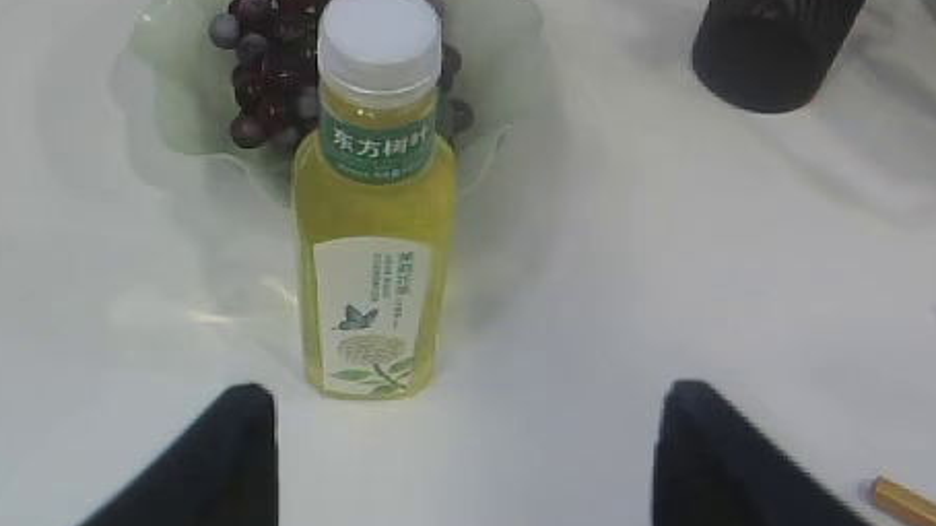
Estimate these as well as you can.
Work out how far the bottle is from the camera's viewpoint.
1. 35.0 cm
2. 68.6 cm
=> 1
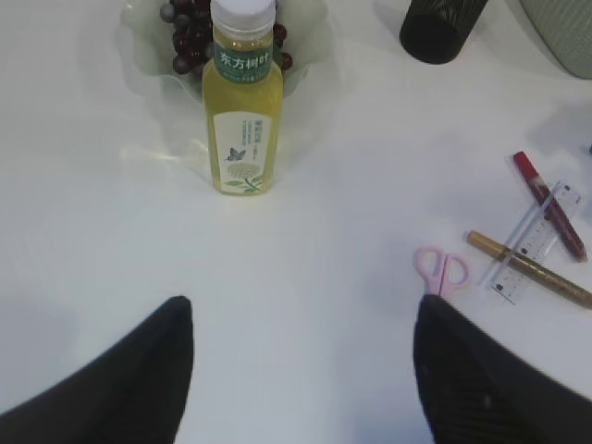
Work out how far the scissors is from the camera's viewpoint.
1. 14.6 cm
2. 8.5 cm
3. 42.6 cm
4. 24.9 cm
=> 3
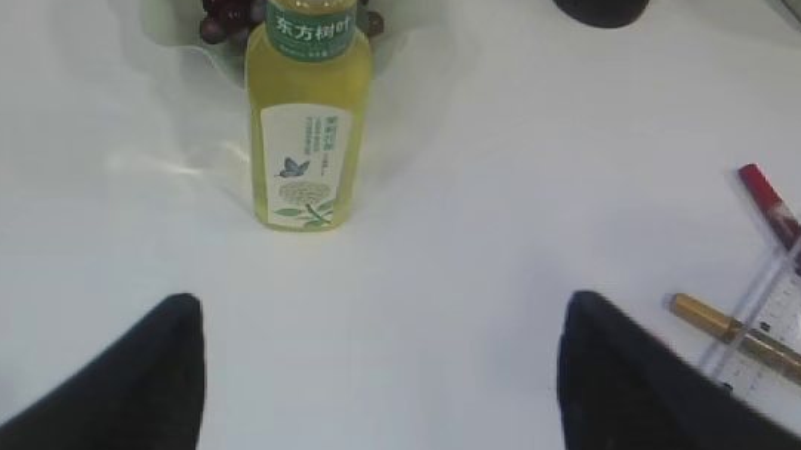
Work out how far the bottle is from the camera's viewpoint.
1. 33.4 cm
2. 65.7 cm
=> 1
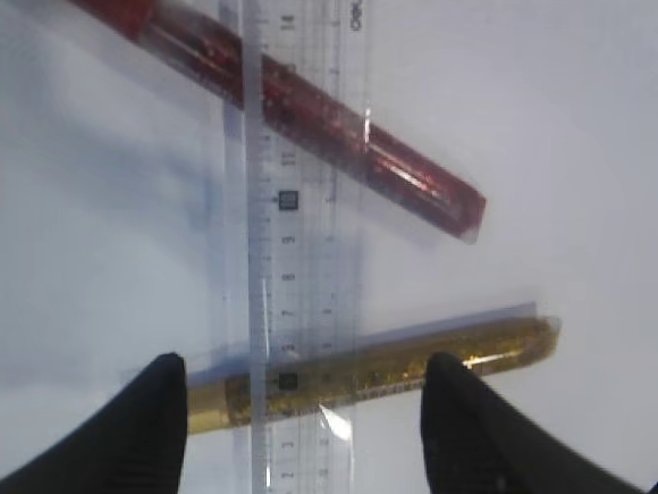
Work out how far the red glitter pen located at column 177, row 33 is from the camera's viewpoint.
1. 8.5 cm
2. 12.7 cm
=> 2
